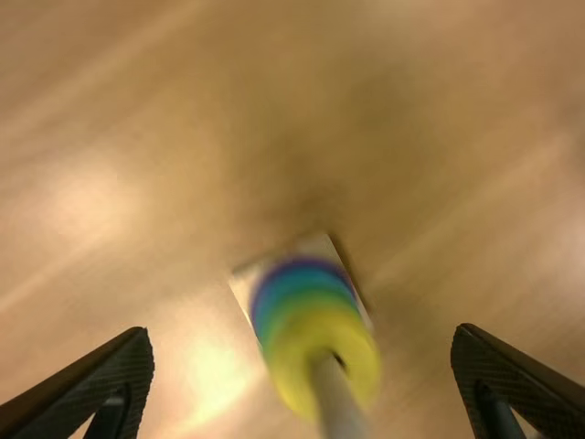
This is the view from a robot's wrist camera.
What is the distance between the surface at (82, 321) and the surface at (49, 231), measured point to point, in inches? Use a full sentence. The distance separating the surface at (82, 321) and the surface at (49, 231) is roughly 3.0 inches.
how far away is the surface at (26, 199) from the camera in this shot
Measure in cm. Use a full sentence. From the lens, the surface at (26, 199) is about 27.8 centimeters away.
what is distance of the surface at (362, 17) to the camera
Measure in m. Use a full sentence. Along the camera's viewing axis, the surface at (362, 17) is 0.302 meters out.
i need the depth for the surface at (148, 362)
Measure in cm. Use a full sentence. The surface at (148, 362) lies at roughly 8.1 centimeters from the camera.
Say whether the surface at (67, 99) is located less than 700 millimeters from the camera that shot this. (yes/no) yes
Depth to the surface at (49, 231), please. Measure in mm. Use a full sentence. The range from the camera to the surface at (49, 231) is 279 millimeters.
